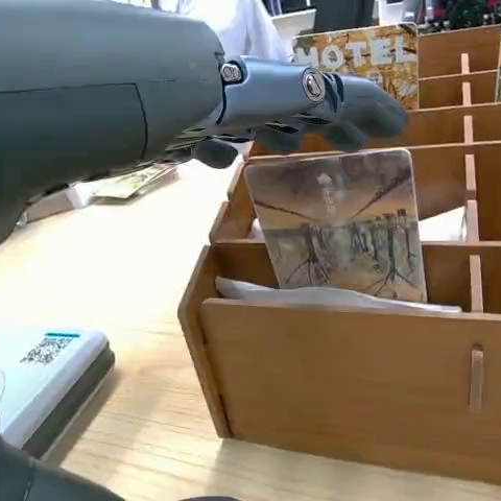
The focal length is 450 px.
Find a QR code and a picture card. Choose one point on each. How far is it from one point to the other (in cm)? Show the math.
QR code: pixel (50, 348), depth ≈ 22.5 cm
Picture card: pixel (334, 223), depth ≈ 14.9 cm
Difference in the image plane ≈ 14.4 cm
Depth difference = 22.5 − 14.9 = 7.6 cm
Distance = √(difference in the image plane² + depth difference²) = √(14.4² + 7.6²) = 16.3 cm
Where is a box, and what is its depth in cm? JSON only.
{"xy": [466, 387], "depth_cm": 14.2}
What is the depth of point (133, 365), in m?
0.25
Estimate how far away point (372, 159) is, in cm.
13.2
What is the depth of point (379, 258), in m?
0.15
